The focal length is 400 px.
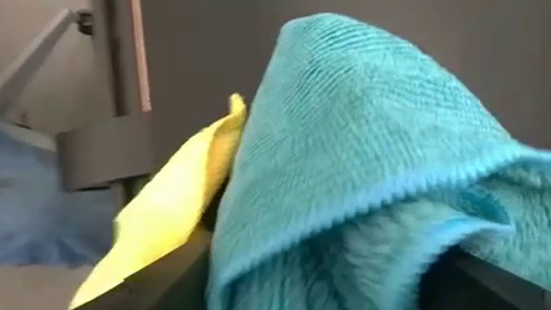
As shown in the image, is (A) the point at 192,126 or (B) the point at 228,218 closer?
(B) the point at 228,218

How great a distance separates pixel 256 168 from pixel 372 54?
0.04 metres

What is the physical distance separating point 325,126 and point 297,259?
0.102 ft

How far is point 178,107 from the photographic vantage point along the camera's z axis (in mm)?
164

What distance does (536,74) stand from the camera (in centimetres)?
14.6

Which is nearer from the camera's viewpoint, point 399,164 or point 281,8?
point 399,164

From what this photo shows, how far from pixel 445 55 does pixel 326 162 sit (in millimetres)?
91

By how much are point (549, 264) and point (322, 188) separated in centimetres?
5.7

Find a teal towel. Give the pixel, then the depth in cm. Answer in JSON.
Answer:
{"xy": [382, 202], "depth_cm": 8.0}

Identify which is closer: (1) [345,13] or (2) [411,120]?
(2) [411,120]

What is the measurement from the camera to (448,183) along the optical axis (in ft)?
0.27

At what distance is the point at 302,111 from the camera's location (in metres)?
0.10

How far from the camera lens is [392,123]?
0.09m

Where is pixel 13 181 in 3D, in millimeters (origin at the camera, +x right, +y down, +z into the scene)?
(-296, 30, 457)

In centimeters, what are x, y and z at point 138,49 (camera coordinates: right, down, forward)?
(-5.6, -4.3, 17.0)

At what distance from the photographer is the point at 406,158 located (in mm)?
83

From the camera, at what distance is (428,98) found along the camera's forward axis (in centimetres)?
9.7

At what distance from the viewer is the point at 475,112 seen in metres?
0.10
